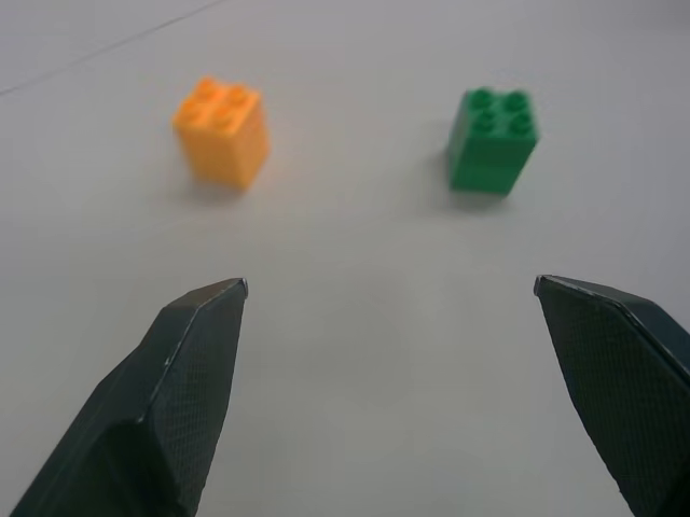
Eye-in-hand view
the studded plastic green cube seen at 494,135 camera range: 16.6 centimeters
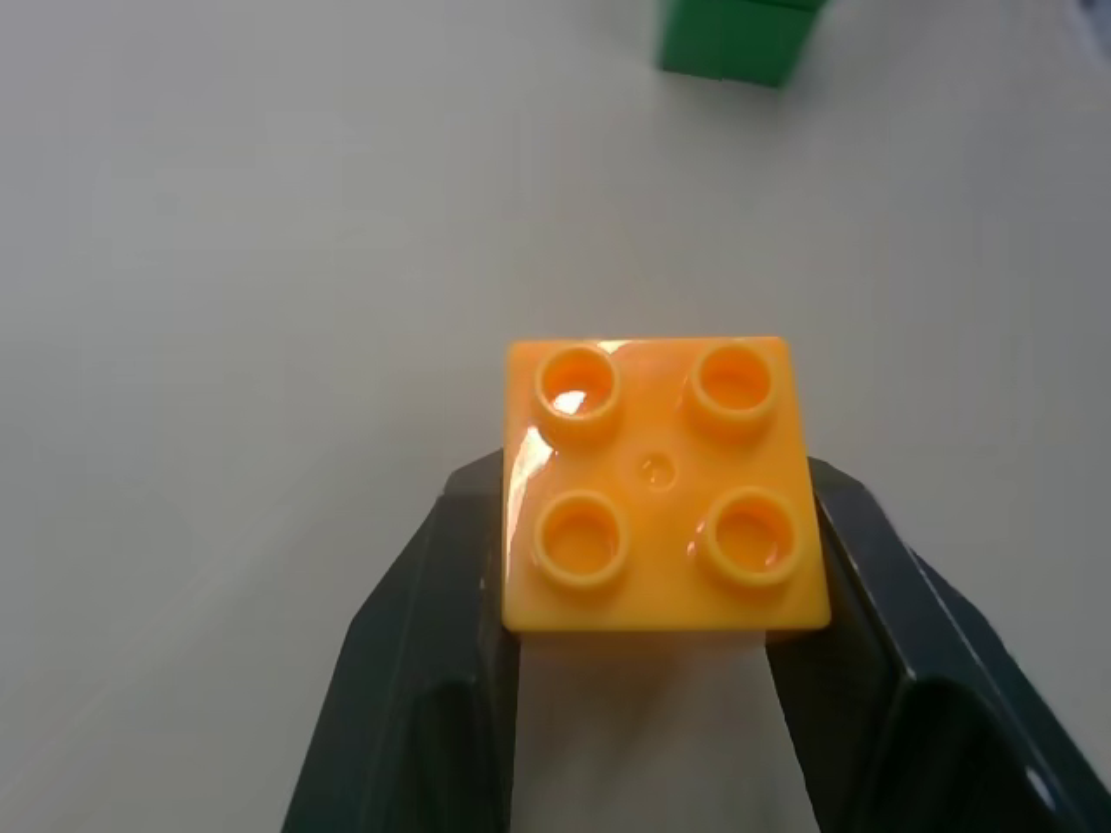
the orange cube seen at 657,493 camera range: 7.3 centimeters
